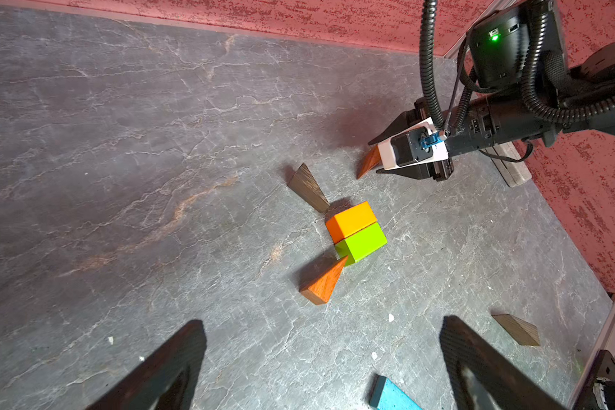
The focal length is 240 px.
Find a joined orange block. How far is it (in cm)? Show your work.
Pixel: (348, 222)
Edges: (329, 233), (371, 209)
Span in the image = √((371 − 329)² + (233 − 209)²) = 48 px
Physical span ≈ 6.6 cm
Distance = focal length × physical span ÷ span in the image = 240 × 6.6 ÷ 48 = 33.0 cm
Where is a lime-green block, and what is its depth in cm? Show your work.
Pixel: (358, 245)
Edges: (339, 256), (383, 232)
Span in the image = √((383 − 339)² + (256 − 232)²) = 50 px
Physical span ≈ 6.6 cm
Distance = focal length × physical span ÷ span in the image = 240 × 6.6 ÷ 50 = 31.7 cm
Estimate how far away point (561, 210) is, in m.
0.643
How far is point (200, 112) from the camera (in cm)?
32.0
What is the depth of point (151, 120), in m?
0.289
